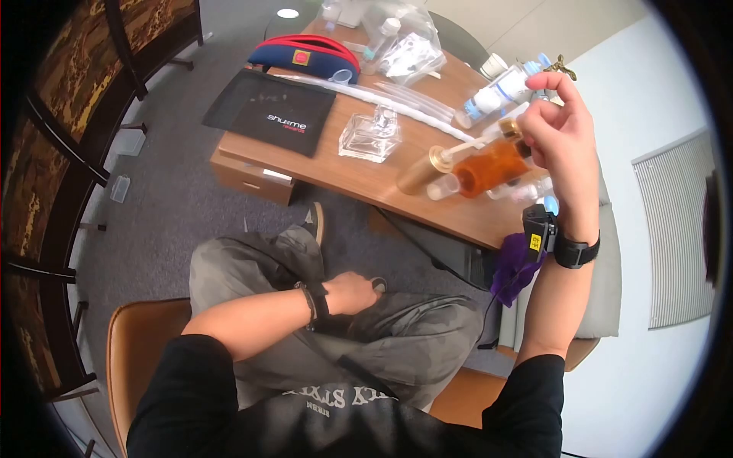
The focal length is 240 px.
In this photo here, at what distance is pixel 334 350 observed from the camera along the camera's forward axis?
517mm

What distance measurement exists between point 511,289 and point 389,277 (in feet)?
2.112

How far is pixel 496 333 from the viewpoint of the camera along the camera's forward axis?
1060mm

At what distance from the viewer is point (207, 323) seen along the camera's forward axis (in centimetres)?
26.8

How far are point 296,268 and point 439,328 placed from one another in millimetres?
476

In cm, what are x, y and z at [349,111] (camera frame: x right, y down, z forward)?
(-1.9, -18.1, 32.6)

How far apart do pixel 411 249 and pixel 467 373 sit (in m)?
0.609

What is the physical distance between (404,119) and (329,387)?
0.466m

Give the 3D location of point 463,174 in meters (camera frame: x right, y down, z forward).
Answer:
(0.185, -0.103, 0.391)

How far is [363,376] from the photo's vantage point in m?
0.437

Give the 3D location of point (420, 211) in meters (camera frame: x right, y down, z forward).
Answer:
(0.091, -0.030, 0.355)

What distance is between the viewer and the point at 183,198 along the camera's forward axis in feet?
2.414

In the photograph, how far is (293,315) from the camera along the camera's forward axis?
0.330m

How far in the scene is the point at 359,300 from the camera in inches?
16.29

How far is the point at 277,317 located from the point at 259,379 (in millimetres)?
154

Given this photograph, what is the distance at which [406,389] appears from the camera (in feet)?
1.337

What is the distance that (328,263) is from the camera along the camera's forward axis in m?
0.889

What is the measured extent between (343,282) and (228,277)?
0.652 feet
